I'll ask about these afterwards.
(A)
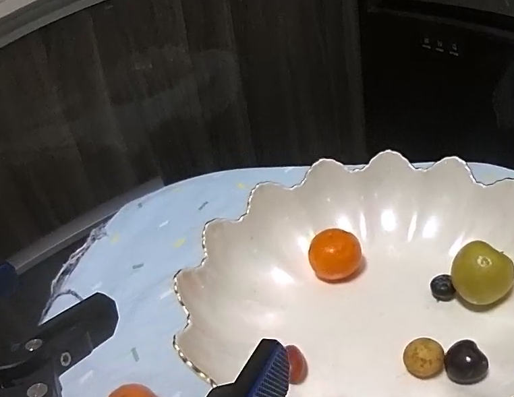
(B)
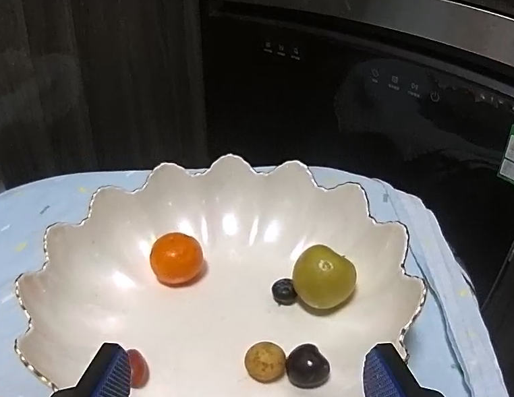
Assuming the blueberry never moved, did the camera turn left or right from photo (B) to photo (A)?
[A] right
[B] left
B
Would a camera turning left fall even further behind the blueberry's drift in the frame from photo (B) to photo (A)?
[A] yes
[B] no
A
